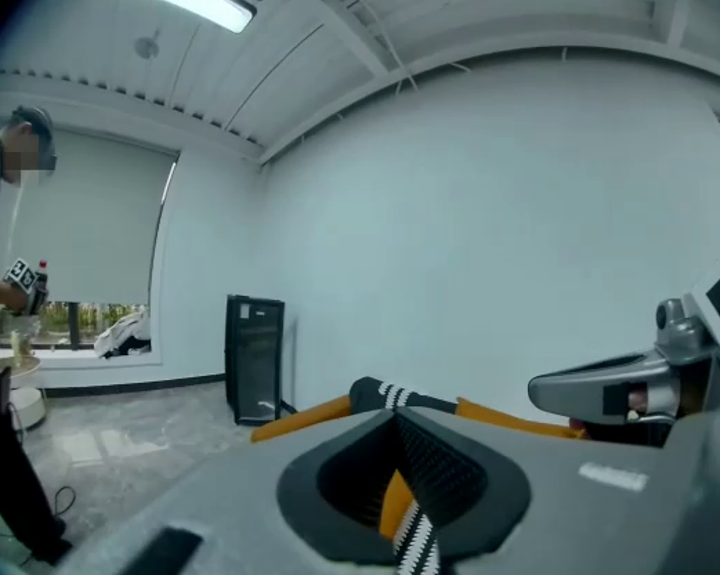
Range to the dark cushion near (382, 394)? 993 mm
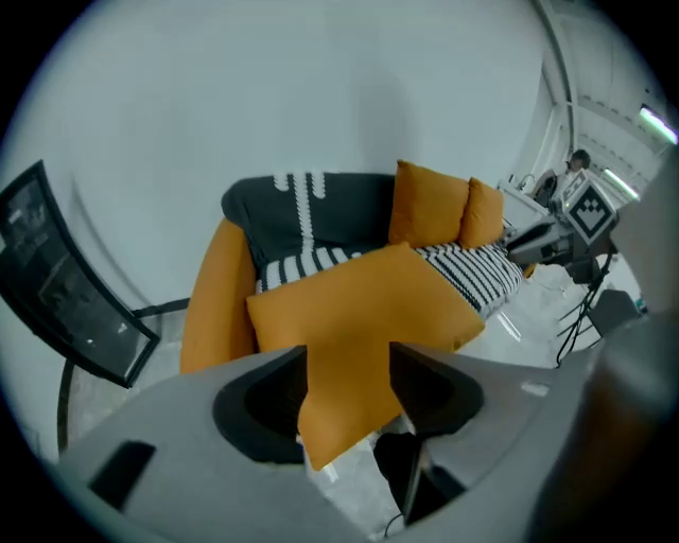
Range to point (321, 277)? 395 mm
